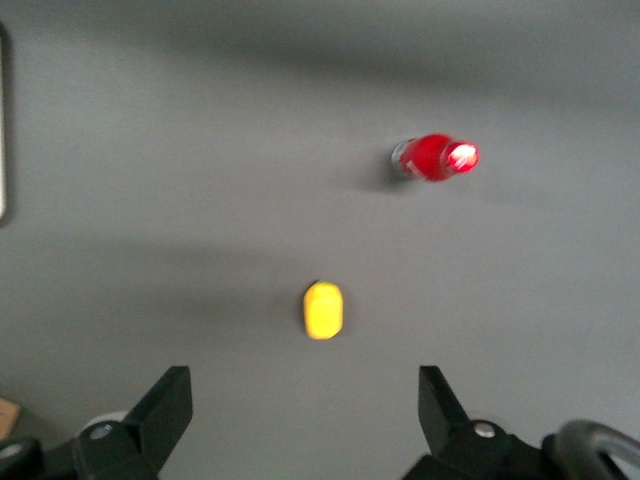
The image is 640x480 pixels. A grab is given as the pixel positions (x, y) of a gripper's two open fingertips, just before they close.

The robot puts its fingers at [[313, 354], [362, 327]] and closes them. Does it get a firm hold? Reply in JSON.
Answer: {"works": false, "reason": "misses"}

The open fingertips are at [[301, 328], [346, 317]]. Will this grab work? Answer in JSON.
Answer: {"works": true}

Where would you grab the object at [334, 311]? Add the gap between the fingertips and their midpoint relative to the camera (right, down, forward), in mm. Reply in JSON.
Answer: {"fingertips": [[297, 308], [347, 305]], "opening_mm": 69, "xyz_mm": [-3, 93, 540]}

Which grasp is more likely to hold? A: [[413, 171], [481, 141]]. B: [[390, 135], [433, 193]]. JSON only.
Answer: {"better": "A", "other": "misses"}

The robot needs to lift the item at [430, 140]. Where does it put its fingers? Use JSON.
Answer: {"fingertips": [[423, 132], [466, 187]]}

